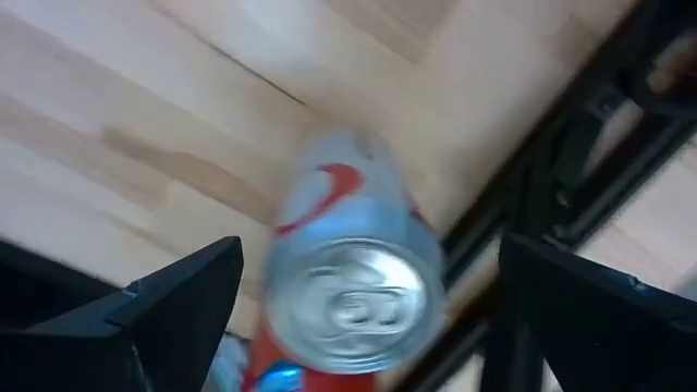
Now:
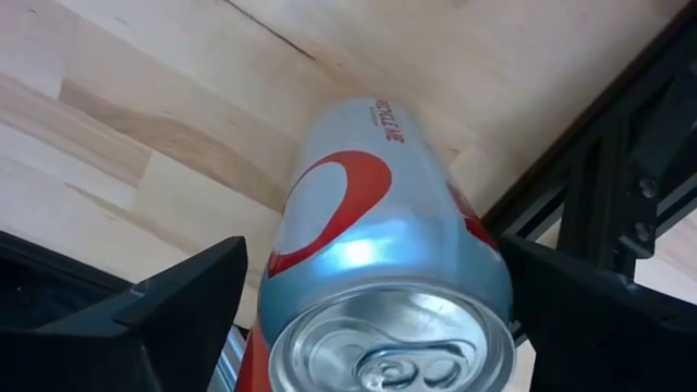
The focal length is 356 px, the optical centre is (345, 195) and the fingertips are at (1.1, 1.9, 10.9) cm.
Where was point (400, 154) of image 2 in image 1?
[371, 166]
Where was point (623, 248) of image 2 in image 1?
[548, 243]
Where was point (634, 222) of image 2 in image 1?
[552, 224]
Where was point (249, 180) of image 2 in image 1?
[250, 202]
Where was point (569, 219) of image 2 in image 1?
[508, 226]
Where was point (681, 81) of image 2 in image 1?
[581, 115]
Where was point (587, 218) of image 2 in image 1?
[522, 224]
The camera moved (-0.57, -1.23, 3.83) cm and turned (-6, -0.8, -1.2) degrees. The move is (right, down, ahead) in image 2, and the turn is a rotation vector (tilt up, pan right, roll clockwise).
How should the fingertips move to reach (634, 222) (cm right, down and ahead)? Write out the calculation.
Match in image 1: (552, 224)
Lens distortion: small
Corrected for the turn = (552, 224) rotated by (6, 0.8, 1.2) degrees = (558, 191)
Shift in x = 558 − 634 = -76 px
Pixels from centre = 558 − 345 = 213 px
Depth = (focal length × move right − pixels from centre × move ahead) / shift = (356 × (-0.57) − 213 × 3.83) / (-76) = (-202.92 − 815.79) / (-76) = -1018.71 / (-76) = 13.4 cm
Right of the camera = (x − centre x) × depth / focal length = (634 − 345) × 13.4 / 356 = 10.9 cm
Down from the camera = (y − centre y) × depth / focal length = (222 − 195) × 13.4 / 356 = 1.0 cm
From the fingertips = (right, down, depth) − fingertips = (10.9, 1.0, 13.4) − (1.1, 1.9, 10.9) = (9.8, -0.9, 2.5) cm
If I closed now, would that point be between the fingertips? no
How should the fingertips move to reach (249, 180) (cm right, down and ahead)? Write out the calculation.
Match in image 1: (250, 202)
Lens distortion: small
Corrected for the turn = (250, 202) rotated by (6, 0.8, 1.2) degrees = (255, 163)
Shift in y = 163 − 180 = -17 px
Pixels from centre = 163 − 195 = -32 px
Depth = (focal length × move down − pixels from centre × move ahead) / shift = (356 × (-1.23) − (-32) × 3.83) / (-17) = (-437.88 − (-122.56)) / (-17) = -315.32 / (-17) = 18.5 cm
Right of the camera = (x − centre x) × depth / focal length = (249 − 345) × 18.5 / 356 = -5.0 cm
Down from the camera = (y − centre y) × depth / focal length = (180 − 195) × 18.5 / 356 = -0.8 cm
From the fingertips = (right, down, depth) − fingertips = (-5.0, -0.8, 18.5) − (1.1, 1.9, 10.9) = (-6.1, -2.7, 7.6) cm
If I closed now, would that point be between the fingertips? no
